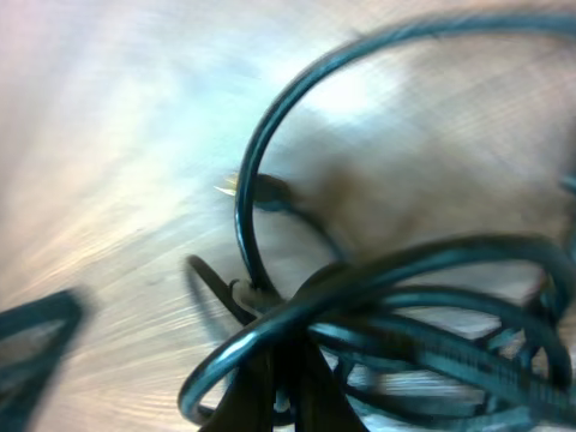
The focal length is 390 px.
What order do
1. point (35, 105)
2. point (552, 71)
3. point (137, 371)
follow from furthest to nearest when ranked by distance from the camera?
point (35, 105)
point (137, 371)
point (552, 71)

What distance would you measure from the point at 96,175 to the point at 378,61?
0.782 ft

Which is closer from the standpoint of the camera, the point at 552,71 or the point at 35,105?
the point at 552,71

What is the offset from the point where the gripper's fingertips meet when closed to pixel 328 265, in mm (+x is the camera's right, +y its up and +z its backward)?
(19, 11, -86)

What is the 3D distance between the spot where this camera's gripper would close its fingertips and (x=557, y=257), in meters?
0.088

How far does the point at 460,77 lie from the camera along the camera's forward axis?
0.134 m

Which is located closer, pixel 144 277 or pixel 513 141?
pixel 513 141

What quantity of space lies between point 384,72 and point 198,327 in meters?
0.192

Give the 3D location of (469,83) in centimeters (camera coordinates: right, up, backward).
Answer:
(6.2, 4.5, -13.2)

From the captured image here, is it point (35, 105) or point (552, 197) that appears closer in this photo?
point (552, 197)

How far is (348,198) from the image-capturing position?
0.556 ft

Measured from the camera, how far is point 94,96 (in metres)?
0.281

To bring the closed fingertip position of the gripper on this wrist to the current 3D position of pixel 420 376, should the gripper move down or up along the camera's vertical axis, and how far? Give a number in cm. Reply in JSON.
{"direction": "down", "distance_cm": 3.0}

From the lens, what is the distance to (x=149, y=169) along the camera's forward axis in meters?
0.255

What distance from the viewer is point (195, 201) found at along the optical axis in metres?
0.232

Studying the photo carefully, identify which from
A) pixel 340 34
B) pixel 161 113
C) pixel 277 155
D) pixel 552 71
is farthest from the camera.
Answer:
pixel 161 113

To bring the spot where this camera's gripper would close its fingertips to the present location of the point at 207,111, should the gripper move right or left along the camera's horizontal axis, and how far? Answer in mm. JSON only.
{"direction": "left", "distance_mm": 44}

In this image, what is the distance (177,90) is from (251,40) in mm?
62

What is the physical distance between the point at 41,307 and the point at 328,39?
175mm

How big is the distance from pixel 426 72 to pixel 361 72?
1.02 inches

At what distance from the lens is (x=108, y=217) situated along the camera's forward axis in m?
0.300

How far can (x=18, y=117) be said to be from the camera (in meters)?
0.371

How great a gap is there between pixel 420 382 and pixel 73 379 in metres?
0.398

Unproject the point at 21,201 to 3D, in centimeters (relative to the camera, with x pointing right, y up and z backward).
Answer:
(-28.3, 1.6, -40.8)

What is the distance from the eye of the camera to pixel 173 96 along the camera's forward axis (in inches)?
8.93

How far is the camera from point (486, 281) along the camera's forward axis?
0.457 feet

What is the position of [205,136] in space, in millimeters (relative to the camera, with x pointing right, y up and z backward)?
(-46, 45, -217)
